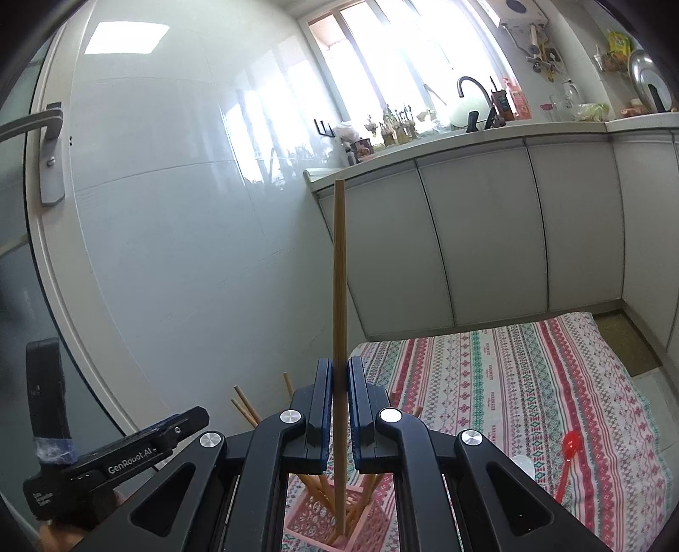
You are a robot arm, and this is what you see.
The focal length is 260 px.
is the camera less than 1000 millimetres away from the surface at (224, 385) yes
is the camera less than 200 millimetres away from the surface at (262, 416) no
is the camera less than 400 millimetres away from the surface at (380, 373) no
is the camera less than 2000 millimetres away from the surface at (394, 330) yes
is the camera less than 700 millimetres away from the surface at (321, 135) no
is the camera less than 600 millimetres away from the surface at (293, 116) no
Tell me the distance from the camera to the surface at (454, 470). (Unit: millimeters) 62
